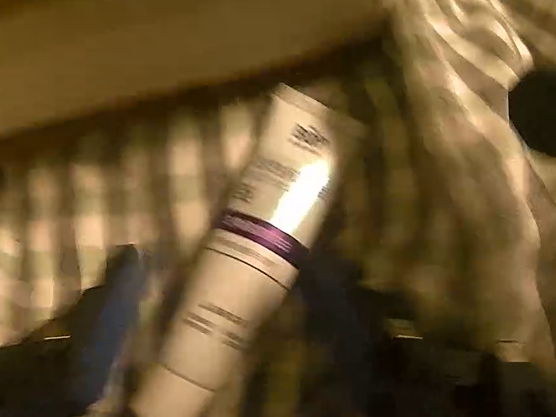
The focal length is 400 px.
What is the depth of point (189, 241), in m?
0.12
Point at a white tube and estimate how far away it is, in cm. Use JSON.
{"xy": [269, 223], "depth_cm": 10.8}
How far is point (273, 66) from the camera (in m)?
0.13
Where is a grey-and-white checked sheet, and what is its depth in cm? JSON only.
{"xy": [482, 12], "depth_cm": 13.1}
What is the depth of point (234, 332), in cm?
9.5
